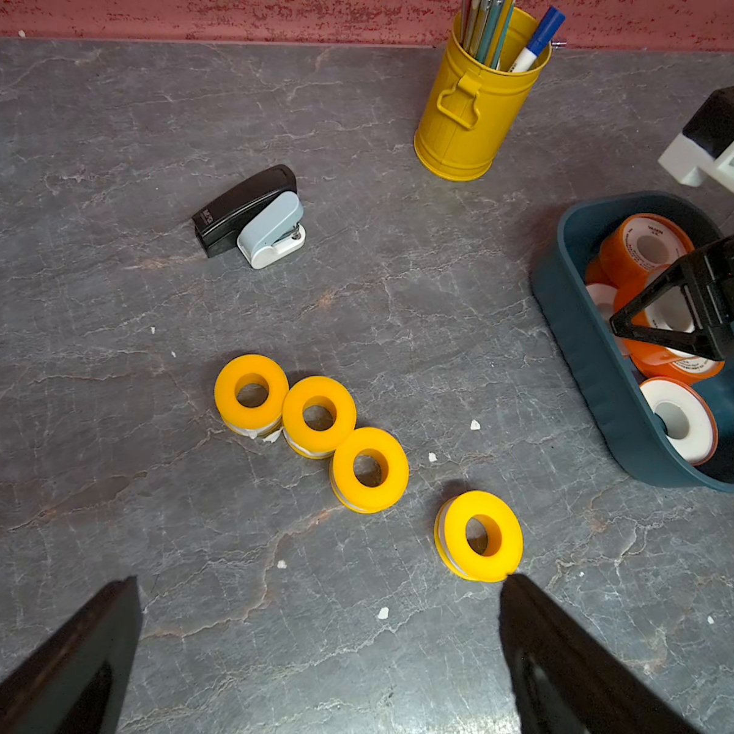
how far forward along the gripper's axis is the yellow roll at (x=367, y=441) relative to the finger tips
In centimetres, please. 19.5 cm
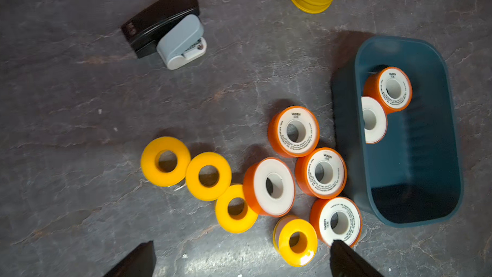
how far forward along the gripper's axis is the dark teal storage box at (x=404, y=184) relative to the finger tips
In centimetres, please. 19.2 cm
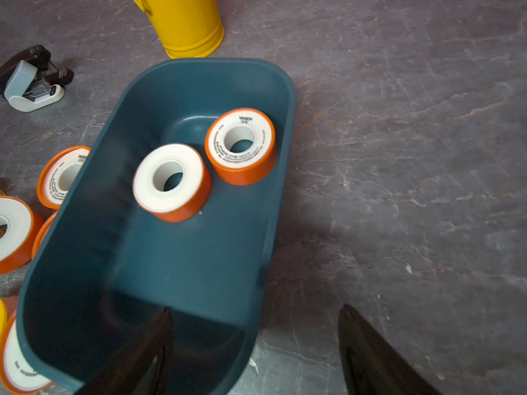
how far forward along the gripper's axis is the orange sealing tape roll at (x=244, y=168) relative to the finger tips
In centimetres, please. 12.8 cm
